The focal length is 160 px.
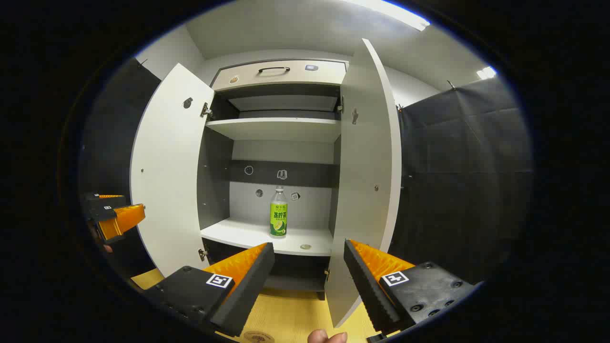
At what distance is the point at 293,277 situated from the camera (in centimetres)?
49.5

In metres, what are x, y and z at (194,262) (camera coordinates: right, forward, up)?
(-0.386, 0.337, -0.345)

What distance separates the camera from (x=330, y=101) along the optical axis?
0.553 m

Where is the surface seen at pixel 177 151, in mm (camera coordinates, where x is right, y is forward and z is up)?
(-356, 306, 75)

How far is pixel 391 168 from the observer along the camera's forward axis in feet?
0.522

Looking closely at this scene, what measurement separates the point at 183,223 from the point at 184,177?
0.159m

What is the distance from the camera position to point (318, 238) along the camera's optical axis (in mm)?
558

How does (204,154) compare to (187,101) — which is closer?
(187,101)

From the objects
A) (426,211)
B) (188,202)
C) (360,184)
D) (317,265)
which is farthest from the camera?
(426,211)

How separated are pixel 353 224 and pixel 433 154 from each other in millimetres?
899

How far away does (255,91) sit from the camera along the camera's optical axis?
18.28 inches

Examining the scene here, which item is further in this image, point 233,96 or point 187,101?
point 233,96

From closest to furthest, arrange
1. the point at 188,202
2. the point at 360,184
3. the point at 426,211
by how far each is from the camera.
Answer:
the point at 360,184 < the point at 188,202 < the point at 426,211

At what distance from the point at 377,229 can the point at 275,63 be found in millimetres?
645

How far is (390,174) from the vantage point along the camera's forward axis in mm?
161

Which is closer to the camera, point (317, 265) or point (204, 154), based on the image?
point (204, 154)

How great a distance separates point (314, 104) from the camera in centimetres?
60.0

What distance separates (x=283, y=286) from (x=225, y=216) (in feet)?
1.502

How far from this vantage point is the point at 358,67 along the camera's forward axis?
24.1cm

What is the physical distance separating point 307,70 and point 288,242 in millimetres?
699

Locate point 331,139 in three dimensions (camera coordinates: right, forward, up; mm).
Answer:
(111, 635, 173)

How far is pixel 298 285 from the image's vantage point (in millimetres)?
441
